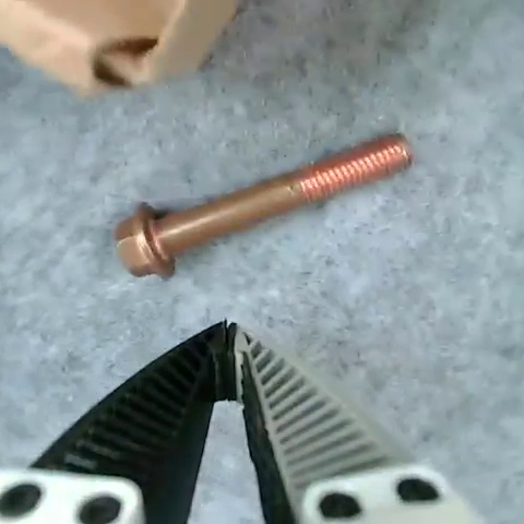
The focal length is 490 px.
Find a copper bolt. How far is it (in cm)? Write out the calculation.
Location: (260, 204)
Endpoints: (118, 251), (406, 168)
Apparent size = sqrt((406 - 118)^2 + (251 - 168)^2) = 300 px
Physical size ≈ 7.5 cm
Depth = focal length * physical size / apparent size = 490 * 7.5 / 300 = 12.2 cm
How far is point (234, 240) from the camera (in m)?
0.134
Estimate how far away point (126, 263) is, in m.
0.126
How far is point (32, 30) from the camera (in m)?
0.054
